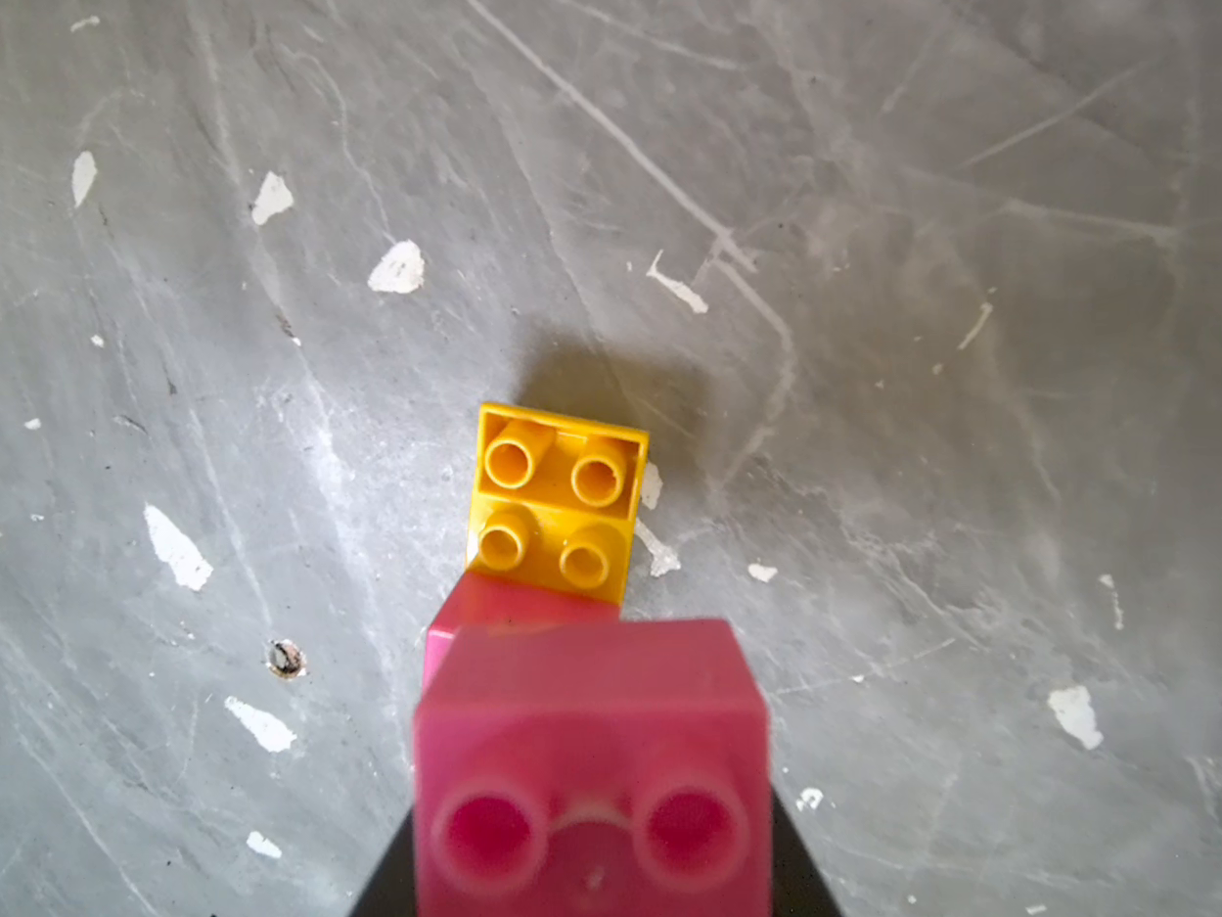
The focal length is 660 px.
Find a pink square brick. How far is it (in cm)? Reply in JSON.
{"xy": [593, 778], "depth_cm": 6.1}
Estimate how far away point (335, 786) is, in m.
0.18
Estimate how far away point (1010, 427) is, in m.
0.13
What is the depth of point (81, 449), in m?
0.16
